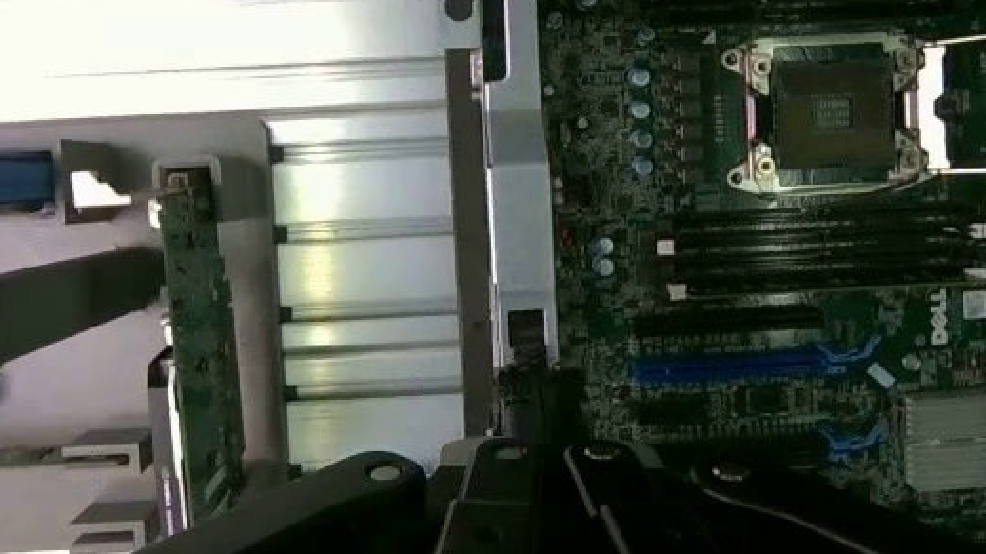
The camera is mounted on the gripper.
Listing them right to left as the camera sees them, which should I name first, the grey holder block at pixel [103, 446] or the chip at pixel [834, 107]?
the chip
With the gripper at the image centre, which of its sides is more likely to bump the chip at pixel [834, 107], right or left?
right
